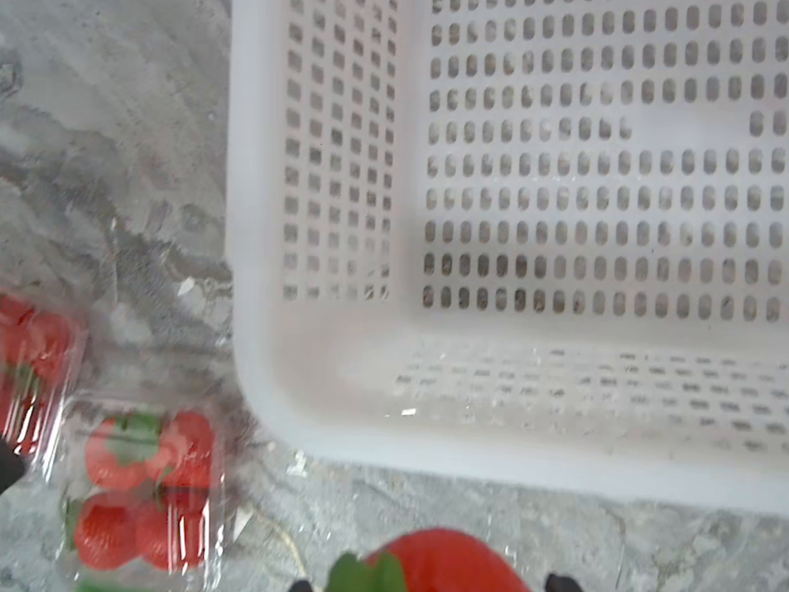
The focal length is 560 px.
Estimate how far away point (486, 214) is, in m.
0.292
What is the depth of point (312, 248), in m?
0.225
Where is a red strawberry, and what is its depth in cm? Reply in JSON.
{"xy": [102, 535], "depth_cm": 30.1}
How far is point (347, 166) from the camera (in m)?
0.247
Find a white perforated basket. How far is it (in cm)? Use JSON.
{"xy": [748, 127], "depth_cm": 26.3}
